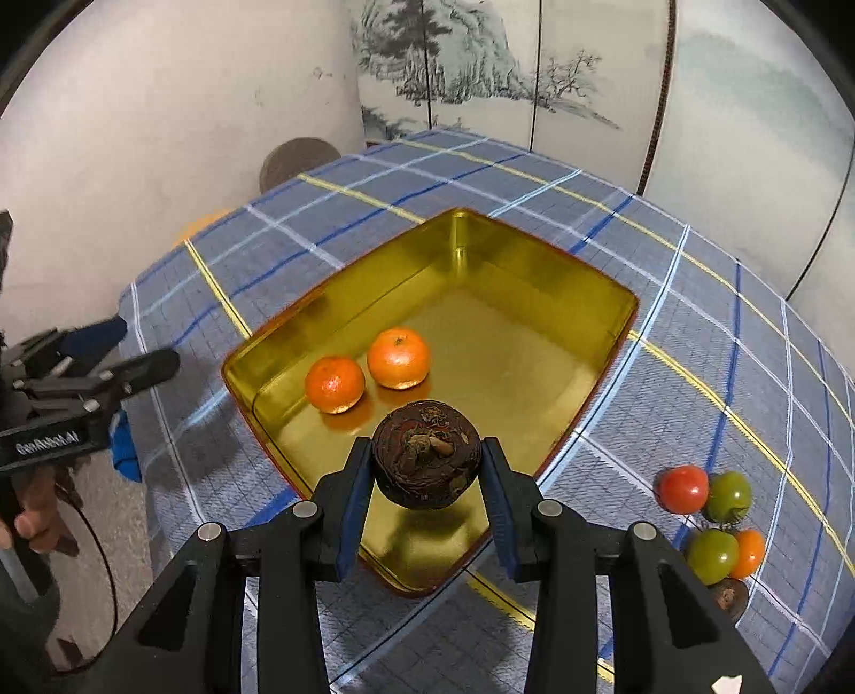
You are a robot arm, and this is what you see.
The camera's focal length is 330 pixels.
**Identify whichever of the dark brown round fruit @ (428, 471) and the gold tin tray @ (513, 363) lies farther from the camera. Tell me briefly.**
I'd go with the gold tin tray.

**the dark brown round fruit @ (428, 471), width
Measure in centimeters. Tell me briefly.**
Maybe 3.6 cm.

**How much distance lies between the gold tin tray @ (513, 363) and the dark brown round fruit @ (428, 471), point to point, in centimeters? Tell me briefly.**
My estimate is 14.3 cm.

